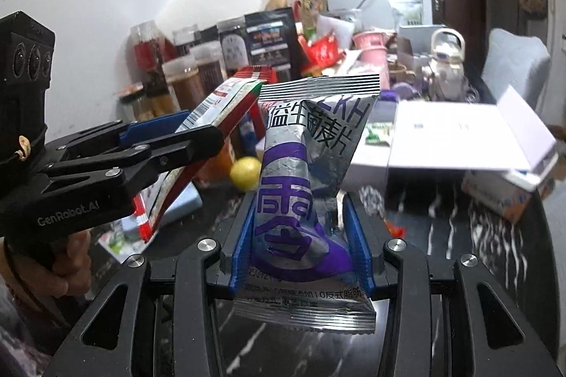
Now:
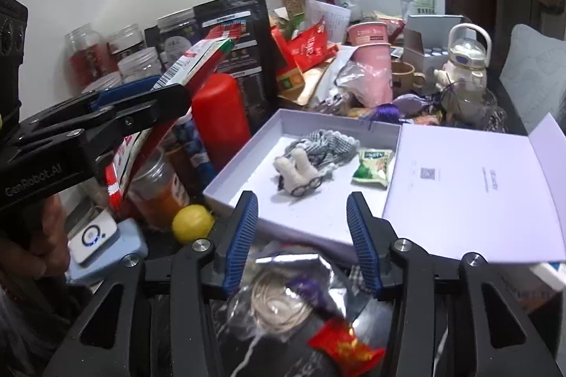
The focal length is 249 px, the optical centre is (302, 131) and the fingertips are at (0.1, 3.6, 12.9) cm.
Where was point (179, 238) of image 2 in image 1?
[237, 182]
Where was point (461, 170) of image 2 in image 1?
[443, 125]
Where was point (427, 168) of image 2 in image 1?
[418, 124]
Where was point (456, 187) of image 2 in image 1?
[441, 136]
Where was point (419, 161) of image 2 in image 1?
[412, 122]
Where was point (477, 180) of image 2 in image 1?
[456, 131]
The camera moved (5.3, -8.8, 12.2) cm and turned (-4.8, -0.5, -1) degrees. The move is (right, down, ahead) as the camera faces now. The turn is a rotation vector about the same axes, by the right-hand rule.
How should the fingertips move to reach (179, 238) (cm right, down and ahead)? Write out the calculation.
Same point in image 1: (237, 182)
Lens distortion: too large to triangulate
Estimated depth ~ 26.6 cm
Right of the camera ~ -15.4 cm
Down from the camera ~ 13.5 cm
Offset = (right, down, depth) - fingertips = (-15.4, 13.5, 26.6) - (0.1, 3.6, 12.9) = (-15.5, 9.9, 13.7) cm
Between the fingers? no
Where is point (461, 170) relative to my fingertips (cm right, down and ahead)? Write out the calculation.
Same point in image 1: (443, 125)
Lens distortion: too large to triangulate
Estimated depth ~ 25.7 cm
Right of the camera ~ 19.5 cm
Down from the camera ~ 4.9 cm
Offset = (right, down, depth) - fingertips = (19.5, 4.9, 25.7) - (0.1, 3.6, 12.9) = (19.4, 1.3, 12.8) cm
Between the fingers? no
